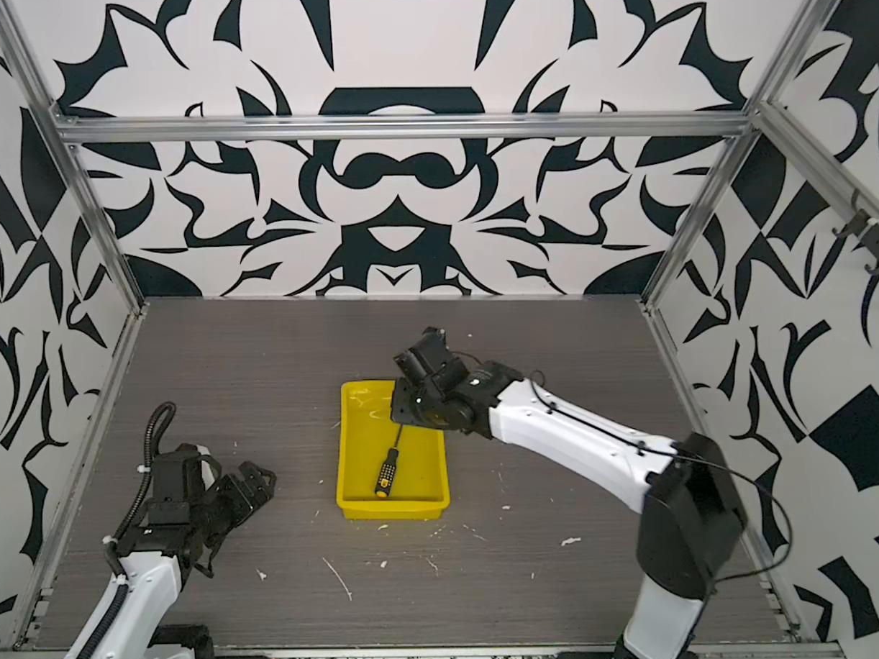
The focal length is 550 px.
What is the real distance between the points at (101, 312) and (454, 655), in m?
0.906
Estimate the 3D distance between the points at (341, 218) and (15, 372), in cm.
64.7
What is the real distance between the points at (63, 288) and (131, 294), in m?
0.228
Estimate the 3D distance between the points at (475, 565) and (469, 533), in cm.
4.9
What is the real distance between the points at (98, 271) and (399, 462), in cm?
74.4
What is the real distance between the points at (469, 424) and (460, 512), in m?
0.359
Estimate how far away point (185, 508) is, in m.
0.666
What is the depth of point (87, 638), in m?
0.480
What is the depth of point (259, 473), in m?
0.812
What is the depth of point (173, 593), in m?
0.590
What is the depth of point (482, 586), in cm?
84.7
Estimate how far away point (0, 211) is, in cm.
81.9
